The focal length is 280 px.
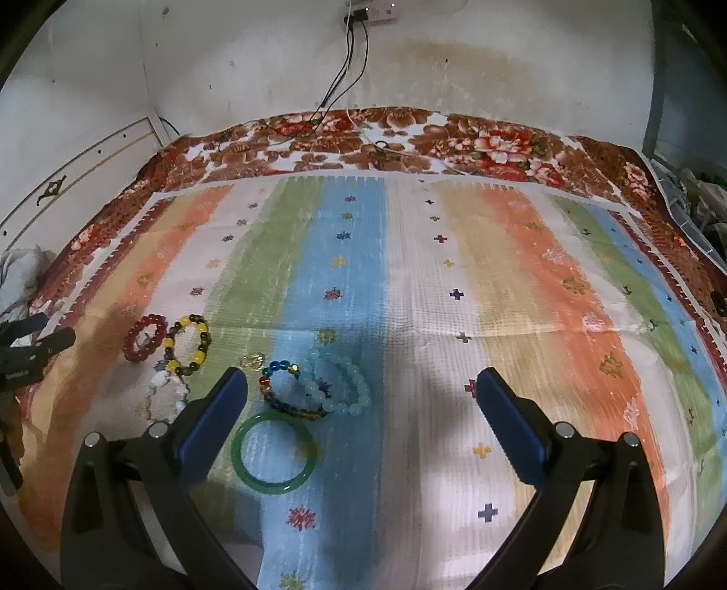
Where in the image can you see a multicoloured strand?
(290, 390)

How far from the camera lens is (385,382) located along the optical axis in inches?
9.56

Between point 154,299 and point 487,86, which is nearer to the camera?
point 154,299

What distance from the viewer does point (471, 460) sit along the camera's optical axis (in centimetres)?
18.4

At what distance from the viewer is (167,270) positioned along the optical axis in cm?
37.0

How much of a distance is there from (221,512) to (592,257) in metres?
0.61

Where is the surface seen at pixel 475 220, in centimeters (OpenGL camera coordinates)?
(18.7, 12.2, -43.0)

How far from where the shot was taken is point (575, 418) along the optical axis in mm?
191

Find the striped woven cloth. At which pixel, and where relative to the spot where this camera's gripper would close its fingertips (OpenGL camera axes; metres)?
(409, 272), offset (0.056, 0.063, -0.214)

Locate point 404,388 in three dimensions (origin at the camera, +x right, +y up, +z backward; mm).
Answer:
(36, -85, -238)

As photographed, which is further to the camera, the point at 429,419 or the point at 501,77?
the point at 501,77

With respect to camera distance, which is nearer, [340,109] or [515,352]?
[515,352]

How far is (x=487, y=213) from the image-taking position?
1.482 feet

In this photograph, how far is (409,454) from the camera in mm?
194

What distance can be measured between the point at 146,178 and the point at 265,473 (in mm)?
1031

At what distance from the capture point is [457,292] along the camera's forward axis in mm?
317

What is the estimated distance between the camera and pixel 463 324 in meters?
0.28

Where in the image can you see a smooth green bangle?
(274, 455)

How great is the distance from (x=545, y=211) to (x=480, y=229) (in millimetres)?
205

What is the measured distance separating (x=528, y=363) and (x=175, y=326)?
16.01 inches
